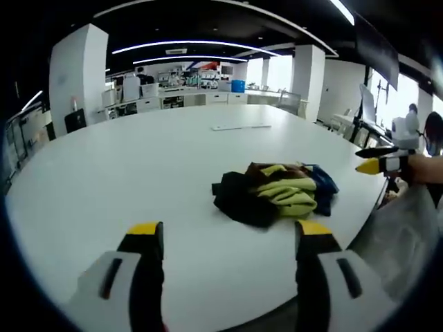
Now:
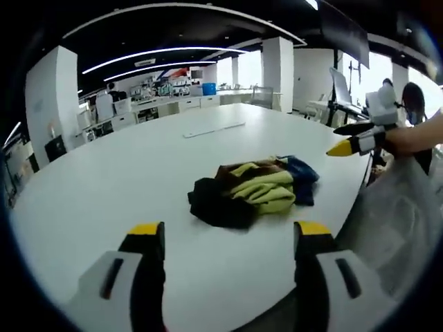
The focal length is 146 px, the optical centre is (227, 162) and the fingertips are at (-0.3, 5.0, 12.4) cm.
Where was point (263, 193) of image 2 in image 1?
[288, 196]
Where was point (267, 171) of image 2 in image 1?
[293, 176]
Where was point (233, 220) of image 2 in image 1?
[255, 218]
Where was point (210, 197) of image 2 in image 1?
[237, 192]
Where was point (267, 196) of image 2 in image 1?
[291, 199]
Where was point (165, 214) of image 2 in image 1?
[185, 204]
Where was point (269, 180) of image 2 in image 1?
[295, 184]
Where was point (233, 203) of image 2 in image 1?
[257, 200]
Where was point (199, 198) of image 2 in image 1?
[224, 191]
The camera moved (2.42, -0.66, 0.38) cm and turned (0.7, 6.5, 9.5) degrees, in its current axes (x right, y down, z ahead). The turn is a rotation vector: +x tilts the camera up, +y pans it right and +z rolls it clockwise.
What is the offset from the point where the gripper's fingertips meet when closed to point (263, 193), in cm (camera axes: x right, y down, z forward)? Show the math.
Same point in image 1: (288, 196)
Lens distortion: too large to triangulate
Estimated depth ≈ 23.1 cm
Right of the camera ≈ 5.8 cm
Down from the camera ≈ 5.1 cm
Offset = (right, down, depth) - fingertips = (5.8, 5.1, 23.1) - (-0.3, 5.0, 12.4) = (6.1, 0.1, 10.7) cm
Between the fingers? no
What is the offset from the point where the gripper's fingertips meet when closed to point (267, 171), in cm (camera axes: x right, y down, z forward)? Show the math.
Same point in image 1: (293, 176)
Lens distortion: small
Without the rotation = (293, 176) rotated by (-0.7, -6.5, -9.5) degrees = (276, 168)
Parallax in x = 276 - 267 = 9 px, too small to triangulate
Estimated depth ≈ 25.8 cm
Right of the camera ≈ 7.2 cm
Down from the camera ≈ 1.7 cm
Offset = (right, down, depth) - fingertips = (7.2, 1.7, 25.8) - (-0.3, 5.0, 12.4) = (7.5, -3.3, 13.4) cm
Between the fingers? no
